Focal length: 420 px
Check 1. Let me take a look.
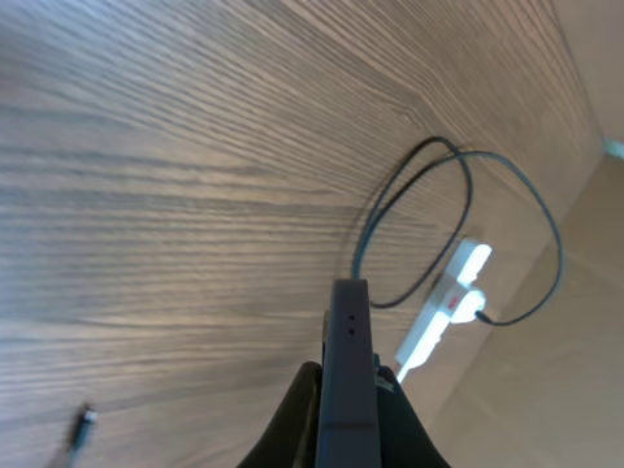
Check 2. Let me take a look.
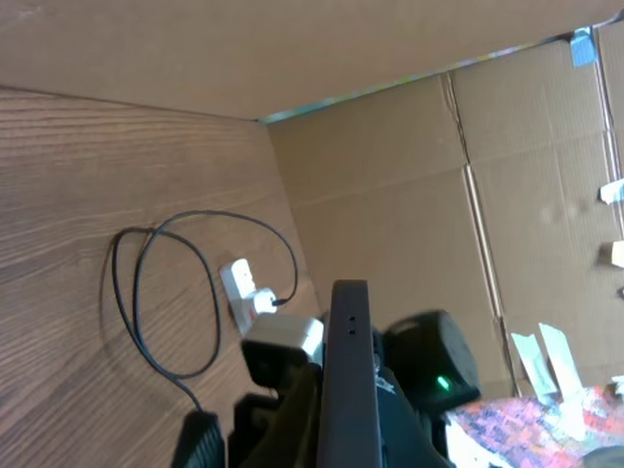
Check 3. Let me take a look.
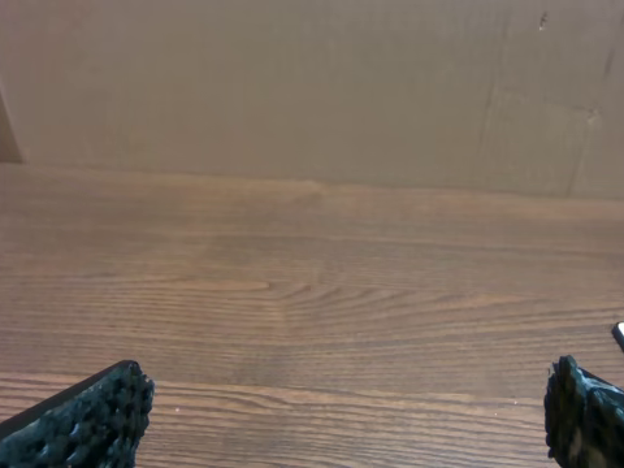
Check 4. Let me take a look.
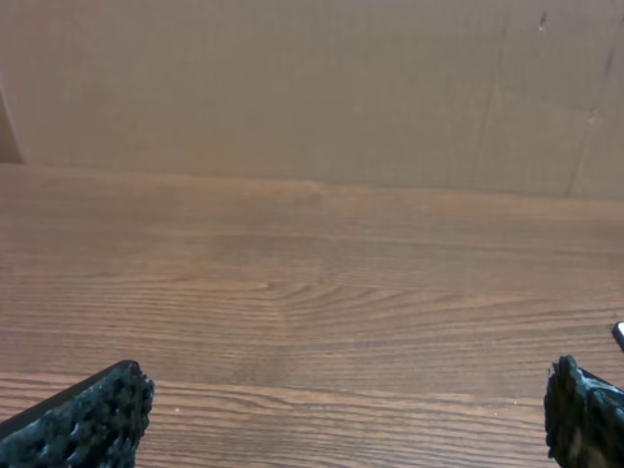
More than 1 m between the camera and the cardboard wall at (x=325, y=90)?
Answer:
no
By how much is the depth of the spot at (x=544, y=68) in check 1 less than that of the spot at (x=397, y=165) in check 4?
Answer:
0.146 m
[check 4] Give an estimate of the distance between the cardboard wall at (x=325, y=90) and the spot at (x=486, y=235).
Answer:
0.287 m
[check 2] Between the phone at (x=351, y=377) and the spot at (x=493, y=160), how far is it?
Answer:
0.966 m
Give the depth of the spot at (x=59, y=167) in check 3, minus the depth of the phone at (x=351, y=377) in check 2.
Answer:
0.607 m
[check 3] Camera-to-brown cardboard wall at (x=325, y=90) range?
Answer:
0.574 m
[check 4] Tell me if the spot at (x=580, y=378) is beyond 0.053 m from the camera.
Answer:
yes
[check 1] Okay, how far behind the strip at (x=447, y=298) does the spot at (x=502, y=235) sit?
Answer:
0.101 m
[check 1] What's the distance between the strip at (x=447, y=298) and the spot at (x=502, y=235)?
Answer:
0.180 m
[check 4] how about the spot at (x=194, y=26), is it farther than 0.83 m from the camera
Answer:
no
